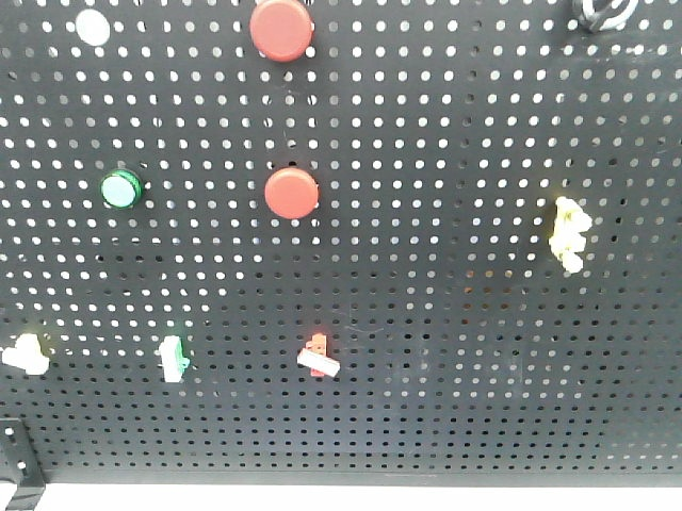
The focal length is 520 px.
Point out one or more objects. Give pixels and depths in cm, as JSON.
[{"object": "black perforated pegboard panel", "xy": [431, 243], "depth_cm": 41.8}, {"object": "green round push button", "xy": [120, 188], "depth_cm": 38.7}]
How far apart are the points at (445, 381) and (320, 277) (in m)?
0.16
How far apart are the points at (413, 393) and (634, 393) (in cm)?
20.3
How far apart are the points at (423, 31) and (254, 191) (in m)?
0.17
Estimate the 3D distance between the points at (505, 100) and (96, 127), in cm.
29.4
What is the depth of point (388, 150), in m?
0.38
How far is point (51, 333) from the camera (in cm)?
45.8
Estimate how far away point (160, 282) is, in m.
0.43
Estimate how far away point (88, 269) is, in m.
0.43
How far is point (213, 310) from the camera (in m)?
0.45
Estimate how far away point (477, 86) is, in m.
0.37
